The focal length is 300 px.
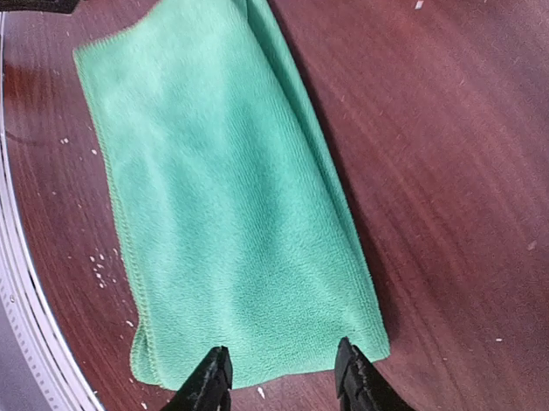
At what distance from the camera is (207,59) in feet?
0.54

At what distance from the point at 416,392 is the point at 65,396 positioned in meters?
0.35

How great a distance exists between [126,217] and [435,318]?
20.3cm

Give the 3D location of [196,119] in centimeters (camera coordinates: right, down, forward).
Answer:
(-4.6, -5.1, 16.8)

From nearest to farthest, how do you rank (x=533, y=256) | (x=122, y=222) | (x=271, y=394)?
1. (x=533, y=256)
2. (x=271, y=394)
3. (x=122, y=222)

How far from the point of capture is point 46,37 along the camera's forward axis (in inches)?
10.30

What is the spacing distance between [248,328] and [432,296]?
0.334 feet

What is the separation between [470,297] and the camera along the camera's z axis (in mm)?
134

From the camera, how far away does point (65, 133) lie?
22.9 centimetres

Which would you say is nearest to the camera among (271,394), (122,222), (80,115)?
(271,394)

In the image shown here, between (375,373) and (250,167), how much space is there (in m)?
0.12

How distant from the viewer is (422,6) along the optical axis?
0.14 metres

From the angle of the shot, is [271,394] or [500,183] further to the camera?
[271,394]

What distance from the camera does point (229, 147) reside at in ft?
0.52

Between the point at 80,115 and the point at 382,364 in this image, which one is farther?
the point at 80,115

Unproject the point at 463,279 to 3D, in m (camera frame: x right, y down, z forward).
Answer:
(0.103, 0.041, 0.136)

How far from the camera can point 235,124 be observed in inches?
6.20

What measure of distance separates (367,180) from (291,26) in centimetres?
11.1

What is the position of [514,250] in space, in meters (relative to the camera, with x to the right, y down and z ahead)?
(0.135, 0.026, 0.128)

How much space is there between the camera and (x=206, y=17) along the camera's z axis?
166 millimetres

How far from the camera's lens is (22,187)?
0.834ft

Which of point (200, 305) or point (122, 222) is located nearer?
point (200, 305)

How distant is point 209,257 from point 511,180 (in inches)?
7.00
